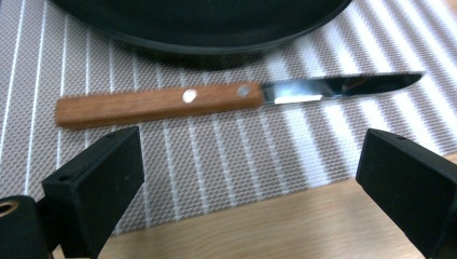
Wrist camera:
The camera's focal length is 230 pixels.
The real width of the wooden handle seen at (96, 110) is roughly 1.4 cm.
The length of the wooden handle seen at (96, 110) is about 9.8 cm.
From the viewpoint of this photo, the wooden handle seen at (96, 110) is 10.8 cm away.
